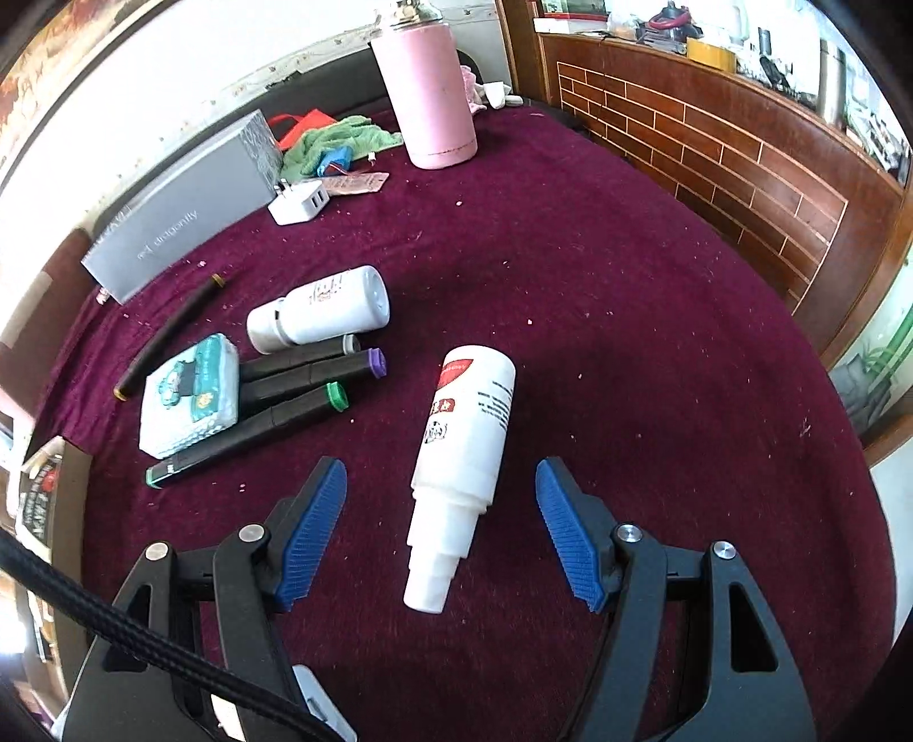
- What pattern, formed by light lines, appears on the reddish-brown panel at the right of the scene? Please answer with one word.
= Brick
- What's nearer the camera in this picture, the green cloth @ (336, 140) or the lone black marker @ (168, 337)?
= lone black marker
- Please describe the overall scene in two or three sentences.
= A gripper with two blue-padded jaws is positioned above a surface covered in dark maroon fabric. Various everyday items rest on the surface, including bottles, markers, a small packet, a charger and a long box. A wooden panel and a cluttered ledge are visible in the background.
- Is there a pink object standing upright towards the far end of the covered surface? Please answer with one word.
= Yes
